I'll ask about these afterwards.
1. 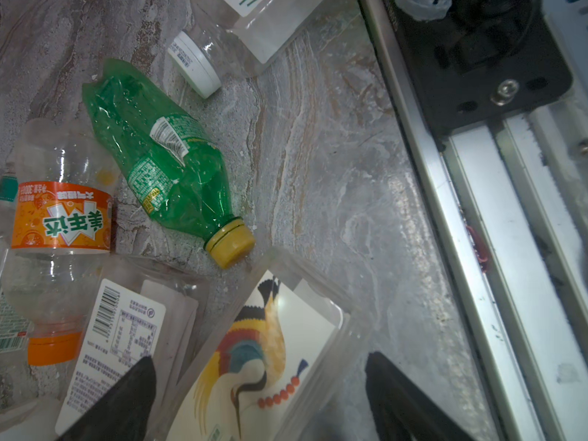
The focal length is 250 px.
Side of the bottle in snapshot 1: left.
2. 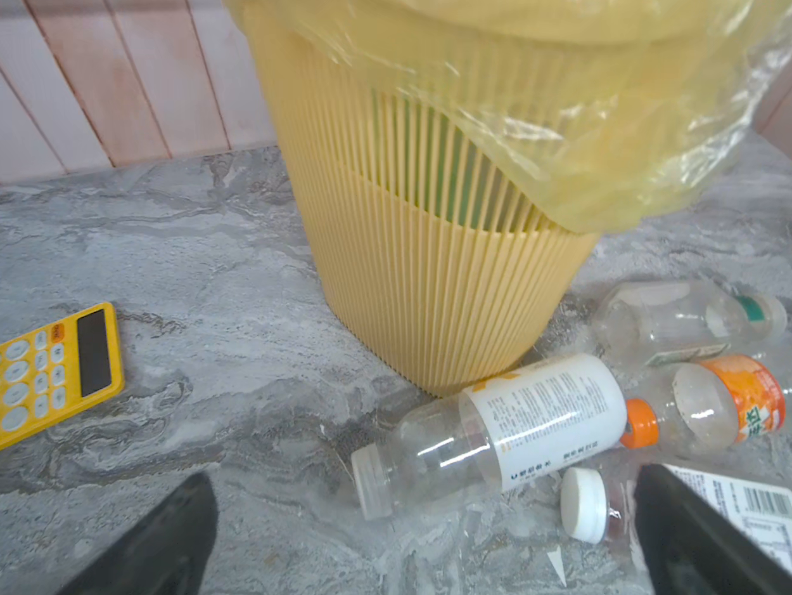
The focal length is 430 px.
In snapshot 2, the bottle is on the right.
